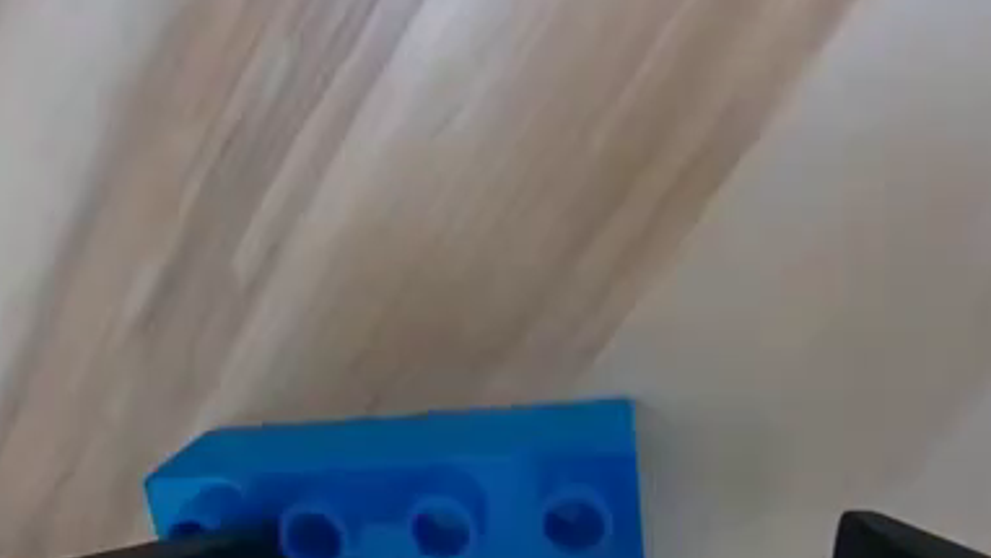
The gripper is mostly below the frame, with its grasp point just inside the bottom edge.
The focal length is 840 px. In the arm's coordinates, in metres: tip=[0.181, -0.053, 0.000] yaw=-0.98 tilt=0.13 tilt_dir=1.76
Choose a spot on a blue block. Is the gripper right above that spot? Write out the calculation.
Blue block: at (455, 517)
Going straight down, the gripper lands at: (555, 553)
Gap right in the image ≈ -0.013 m
Gap up in the image ≈ 0.005 m
Image right, in the arm's axes = (cos(yaw), sin(yaw)) = (cos(-0.98), sin(-0.98)) = (0.557, -0.830)
Image up, in the arm's axes = (-sin(yaw), cos(yaw)) = (0.830, 0.557)
Move = gap right × image right + gap up × image up = -0.013 × (0.557, -0.830) + 0.005 × (0.830, 0.557) = (-0.003, 0.014) m
Goal = tip + move = (0.181, -0.053) + (-0.003, 0.014) = (0.178, -0.039) m
Distance to move = √((-0.003)² + 0.014²) = 0.014 m
Lined up (within 0.02 m)? 0.014 < 0.02, so yes
